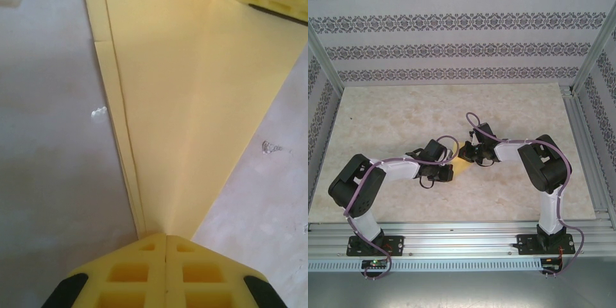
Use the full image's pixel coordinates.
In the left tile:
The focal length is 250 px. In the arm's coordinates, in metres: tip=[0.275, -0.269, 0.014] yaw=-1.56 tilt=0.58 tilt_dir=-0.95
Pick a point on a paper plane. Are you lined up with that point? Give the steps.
Paper plane: pixel (201, 109)
Where the gripper would land: (163, 245)
Gap right in the image: about 0.016 m
Gap up in the image: about 0.051 m
Image right, in the arm's axes = (cos(yaw), sin(yaw)) = (cos(-1.56), sin(-1.56)) = (0.011, -1.000)
Image up, in the arm's axes = (-sin(yaw), cos(yaw)) = (1.000, 0.011)
Move = gap right * image right + gap up * image up = 0.016 * (0.011, -1.000) + 0.051 * (1.000, 0.011) = (0.051, -0.015) m
Goal = tip + move = (0.275, -0.269) + (0.051, -0.015) = (0.326, -0.284) m
Distance to move = sqrt(0.051^2 + (-0.015)^2) = 0.053 m
Lined up (within 0.02 m)? 0.053 >= 0.02, so no
